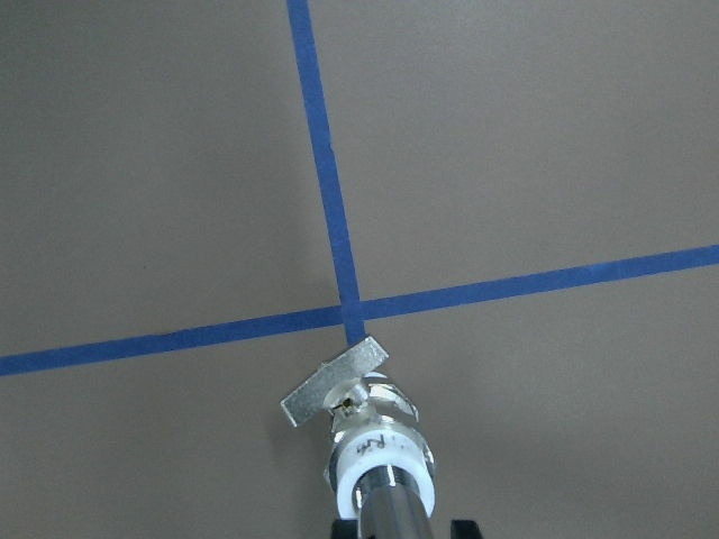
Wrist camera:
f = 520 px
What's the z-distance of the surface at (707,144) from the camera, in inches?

10.3 inches.

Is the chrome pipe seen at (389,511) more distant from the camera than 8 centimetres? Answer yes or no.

Yes.

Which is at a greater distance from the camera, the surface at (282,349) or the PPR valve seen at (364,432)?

The surface at (282,349).

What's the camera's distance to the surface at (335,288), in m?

0.266 metres.

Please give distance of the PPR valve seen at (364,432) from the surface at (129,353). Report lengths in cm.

14.1 centimetres.

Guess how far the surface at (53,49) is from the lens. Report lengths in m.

0.249 metres.

